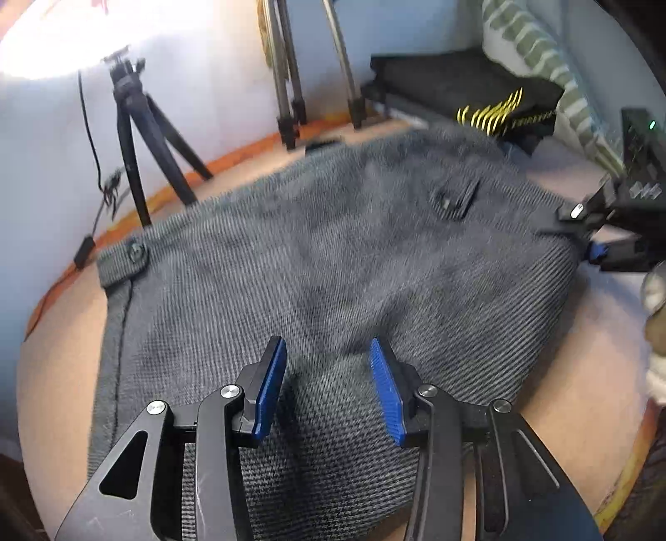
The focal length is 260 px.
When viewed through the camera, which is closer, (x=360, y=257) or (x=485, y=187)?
(x=360, y=257)

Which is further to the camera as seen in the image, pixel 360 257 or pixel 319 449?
pixel 360 257

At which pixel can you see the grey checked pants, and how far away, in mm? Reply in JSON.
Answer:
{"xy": [333, 266], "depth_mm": 163}

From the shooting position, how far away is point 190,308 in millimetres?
155

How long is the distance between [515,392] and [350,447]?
3.61 inches

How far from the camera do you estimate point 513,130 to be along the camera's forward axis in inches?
8.09

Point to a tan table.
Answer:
(54, 358)

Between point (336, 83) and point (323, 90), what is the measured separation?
0.032 meters

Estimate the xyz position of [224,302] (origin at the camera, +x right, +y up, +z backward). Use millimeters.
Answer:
(-67, -16, -155)

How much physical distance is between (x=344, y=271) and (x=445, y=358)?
8.1 centimetres

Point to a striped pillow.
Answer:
[541,54]

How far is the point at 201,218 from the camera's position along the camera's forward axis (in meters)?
0.196

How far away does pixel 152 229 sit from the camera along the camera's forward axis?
189 mm

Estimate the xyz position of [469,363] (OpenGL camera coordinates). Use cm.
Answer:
(7.4, -4.5, -11.5)

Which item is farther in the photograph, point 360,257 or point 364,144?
point 364,144

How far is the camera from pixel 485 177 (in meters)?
0.196

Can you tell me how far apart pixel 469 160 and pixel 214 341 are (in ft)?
0.879

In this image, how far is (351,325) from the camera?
0.137m

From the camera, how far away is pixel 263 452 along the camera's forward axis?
0.096 metres

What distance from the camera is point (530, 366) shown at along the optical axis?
0.348 ft
